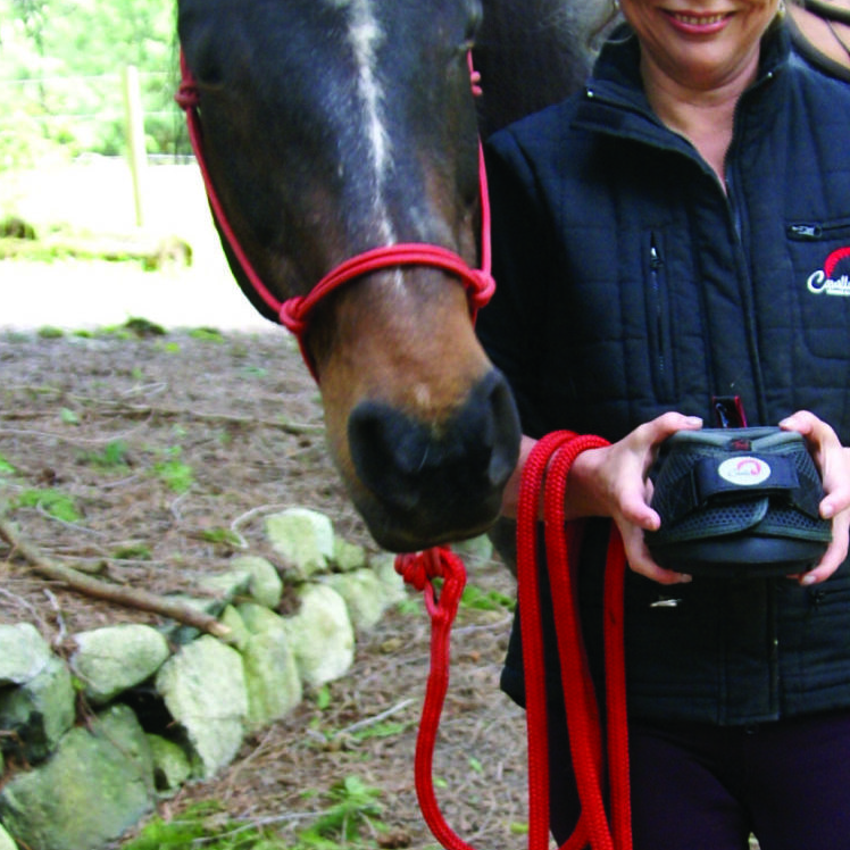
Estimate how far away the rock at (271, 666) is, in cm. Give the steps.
Endpoints: (247, 602), (258, 729)
Physical size: about 35.0 cm
Apparent size = sqrt((258 - 247)^2 + (729 - 602)^2) = 127 px
Focal length: about 1440 px
Distance = focal length * physical size / apparent size = 1440 * 35.0 / 127 = 396.9 cm
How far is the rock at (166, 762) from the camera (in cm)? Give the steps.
Endpoints: (157, 734), (169, 792)
Physical size: about 14.5 cm
Apparent size = sqrt((169 - 157)^2 + (792 - 734)^2) = 59 px
Distance = focal length * physical size / apparent size = 1440 * 14.5 / 59 = 353.9 cm
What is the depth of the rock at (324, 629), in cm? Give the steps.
Endpoints: (305, 583), (335, 680)
Physical size: about 30.2 cm
Apparent size = sqrt((335 - 305)^2 + (680 - 583)^2) = 102 px
Distance = focal length * physical size / apparent size = 1440 * 30.2 / 102 = 426.4 cm
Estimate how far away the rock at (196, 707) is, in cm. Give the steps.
Endpoints: (182, 647), (238, 749)
Physical size: about 29.4 cm
Apparent size = sqrt((238 - 182)^2 + (749 - 647)^2) = 116 px
Distance = focal length * physical size / apparent size = 1440 * 29.4 / 116 = 365.0 cm
